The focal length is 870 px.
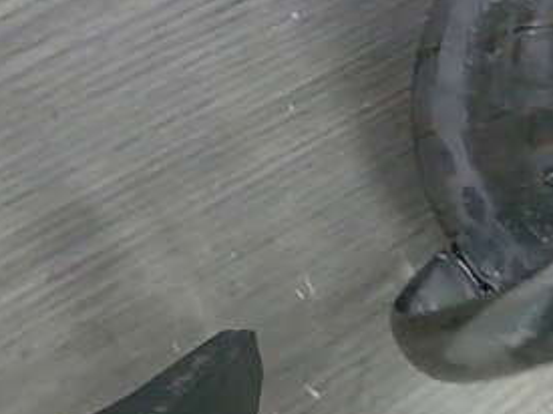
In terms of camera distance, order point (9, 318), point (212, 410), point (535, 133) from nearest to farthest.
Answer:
point (212, 410)
point (535, 133)
point (9, 318)

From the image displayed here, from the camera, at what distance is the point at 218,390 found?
0.12 m

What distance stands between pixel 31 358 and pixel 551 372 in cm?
12.0

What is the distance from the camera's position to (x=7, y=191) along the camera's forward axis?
18.7 centimetres

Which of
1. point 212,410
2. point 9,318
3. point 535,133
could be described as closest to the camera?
point 212,410

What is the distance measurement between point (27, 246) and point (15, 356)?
0.02 metres

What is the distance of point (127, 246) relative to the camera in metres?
0.19

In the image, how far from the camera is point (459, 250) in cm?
18.5

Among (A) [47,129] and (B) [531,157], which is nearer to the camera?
(B) [531,157]

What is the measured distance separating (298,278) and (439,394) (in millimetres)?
44

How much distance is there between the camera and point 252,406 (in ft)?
0.48

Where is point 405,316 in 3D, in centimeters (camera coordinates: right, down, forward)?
(2.4, 2.0, 15.7)

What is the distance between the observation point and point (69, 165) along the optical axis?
0.19 m

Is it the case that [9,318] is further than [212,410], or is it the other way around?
[9,318]

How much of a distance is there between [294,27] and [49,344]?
87 mm

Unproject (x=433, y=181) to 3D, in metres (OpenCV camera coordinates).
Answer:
(0.034, -0.005, 0.184)

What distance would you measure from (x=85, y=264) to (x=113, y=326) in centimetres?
1.4

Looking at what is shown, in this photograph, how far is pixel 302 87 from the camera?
20.2 centimetres

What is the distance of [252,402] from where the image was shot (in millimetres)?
147

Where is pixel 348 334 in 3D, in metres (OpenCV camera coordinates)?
(0.017, 0.029, 0.198)

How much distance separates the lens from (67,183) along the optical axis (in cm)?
19.0

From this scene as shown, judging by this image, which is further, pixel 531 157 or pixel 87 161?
pixel 87 161

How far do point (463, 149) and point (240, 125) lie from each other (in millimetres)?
51
